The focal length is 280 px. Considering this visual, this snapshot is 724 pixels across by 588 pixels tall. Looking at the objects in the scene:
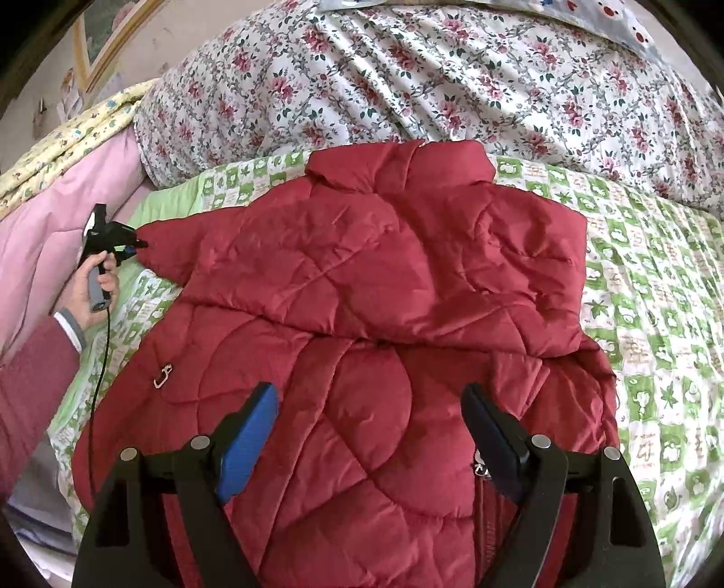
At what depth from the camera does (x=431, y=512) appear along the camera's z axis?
0.124 m

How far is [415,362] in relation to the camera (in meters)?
0.197

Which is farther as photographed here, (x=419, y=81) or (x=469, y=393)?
(x=419, y=81)

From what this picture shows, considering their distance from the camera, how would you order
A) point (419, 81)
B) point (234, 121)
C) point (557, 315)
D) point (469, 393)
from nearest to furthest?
point (469, 393), point (557, 315), point (419, 81), point (234, 121)

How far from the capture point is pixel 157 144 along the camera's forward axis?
18.47 inches

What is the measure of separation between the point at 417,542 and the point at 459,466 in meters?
0.052

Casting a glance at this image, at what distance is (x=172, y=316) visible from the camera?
0.275 metres

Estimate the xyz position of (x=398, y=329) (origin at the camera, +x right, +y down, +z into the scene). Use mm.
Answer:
(23, 14, 203)

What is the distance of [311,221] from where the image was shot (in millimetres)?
271

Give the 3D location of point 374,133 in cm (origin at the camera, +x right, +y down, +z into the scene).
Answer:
(1.2, -28.8, 39.0)

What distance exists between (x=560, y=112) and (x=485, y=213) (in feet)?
0.997

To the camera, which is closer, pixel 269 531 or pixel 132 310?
pixel 269 531

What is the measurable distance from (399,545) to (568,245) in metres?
0.256

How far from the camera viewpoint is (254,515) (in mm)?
143

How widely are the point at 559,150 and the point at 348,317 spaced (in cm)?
41.2

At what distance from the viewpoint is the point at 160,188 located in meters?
0.596

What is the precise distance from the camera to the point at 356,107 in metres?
0.357
